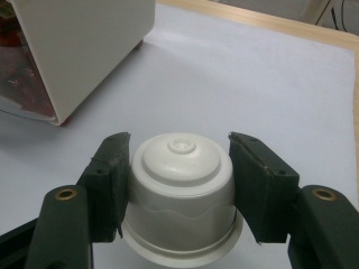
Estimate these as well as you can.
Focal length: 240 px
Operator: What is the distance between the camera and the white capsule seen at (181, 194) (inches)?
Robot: ~3.1 inches
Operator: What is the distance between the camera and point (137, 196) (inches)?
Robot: ~3.3 inches
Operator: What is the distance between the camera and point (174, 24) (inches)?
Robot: ~12.0 inches
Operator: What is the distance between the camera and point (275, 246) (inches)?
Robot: ~6.0 inches
